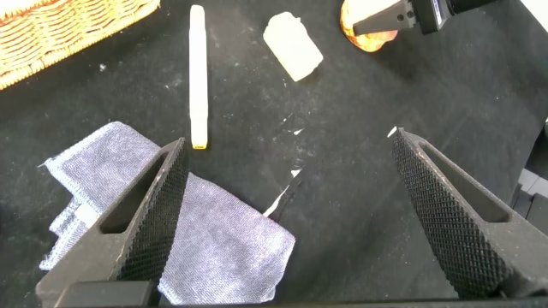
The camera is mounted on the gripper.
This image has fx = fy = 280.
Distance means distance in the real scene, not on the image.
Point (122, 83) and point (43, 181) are 102 millimetres apart.
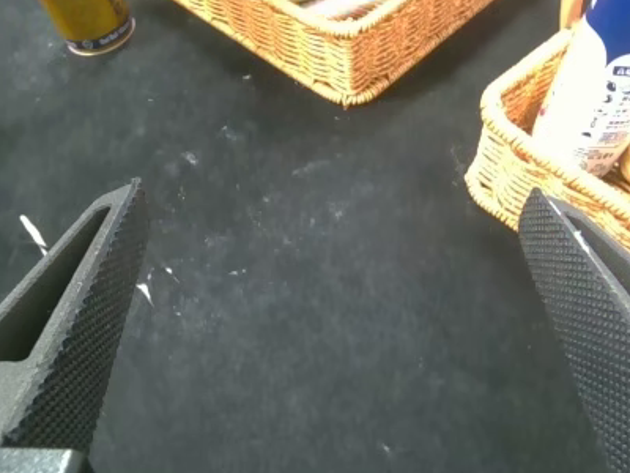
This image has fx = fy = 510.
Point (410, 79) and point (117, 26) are 263 millimetres apart.
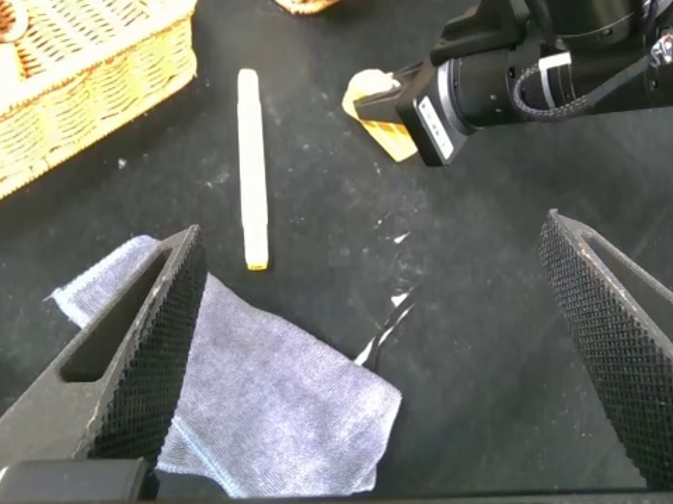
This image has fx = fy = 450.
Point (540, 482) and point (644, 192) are 278 millimetres apart.
